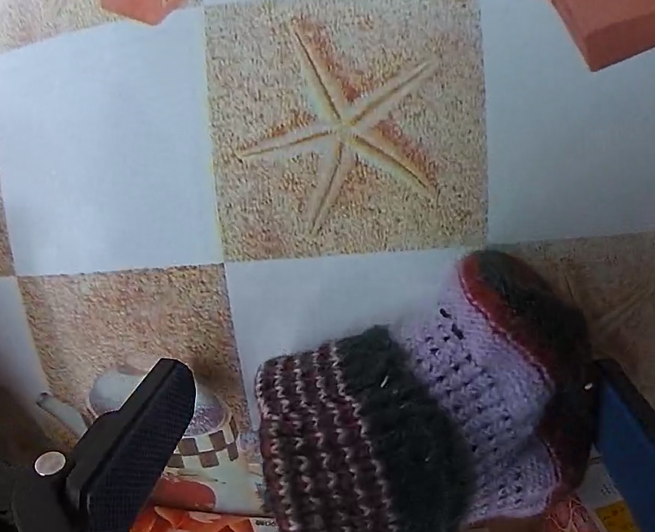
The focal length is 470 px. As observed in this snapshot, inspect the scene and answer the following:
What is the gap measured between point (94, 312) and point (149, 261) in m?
0.026

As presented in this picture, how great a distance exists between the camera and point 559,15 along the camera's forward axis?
10.0cm

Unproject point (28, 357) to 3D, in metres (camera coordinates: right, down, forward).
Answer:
(-0.102, 0.032, 0.132)

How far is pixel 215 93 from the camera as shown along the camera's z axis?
109 mm

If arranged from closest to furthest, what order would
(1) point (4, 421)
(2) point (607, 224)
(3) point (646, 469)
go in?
(3) point (646, 469) → (2) point (607, 224) → (1) point (4, 421)

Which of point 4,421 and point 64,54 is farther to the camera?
point 4,421

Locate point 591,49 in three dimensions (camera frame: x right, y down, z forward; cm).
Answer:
(7.1, -5.9, 10.2)

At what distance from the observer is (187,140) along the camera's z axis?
11.2cm

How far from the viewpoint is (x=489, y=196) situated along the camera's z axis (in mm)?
115

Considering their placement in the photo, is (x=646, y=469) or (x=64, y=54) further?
(x=64, y=54)

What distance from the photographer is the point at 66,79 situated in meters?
0.107

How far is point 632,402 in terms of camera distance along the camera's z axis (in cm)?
8.5

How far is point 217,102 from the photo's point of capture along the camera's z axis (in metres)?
0.109

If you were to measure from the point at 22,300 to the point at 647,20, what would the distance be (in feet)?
0.691

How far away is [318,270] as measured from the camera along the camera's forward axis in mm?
122

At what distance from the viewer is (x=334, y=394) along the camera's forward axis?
0.337 ft

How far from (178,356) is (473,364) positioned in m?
0.082

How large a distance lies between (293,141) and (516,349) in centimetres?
7.3

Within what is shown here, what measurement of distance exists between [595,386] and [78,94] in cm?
15.7

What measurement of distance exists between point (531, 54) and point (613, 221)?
0.177 ft

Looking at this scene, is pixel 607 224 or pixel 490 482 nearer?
pixel 490 482

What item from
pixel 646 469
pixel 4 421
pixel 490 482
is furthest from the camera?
pixel 4 421

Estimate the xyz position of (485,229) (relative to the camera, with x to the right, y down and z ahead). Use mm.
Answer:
(42, -9, 117)
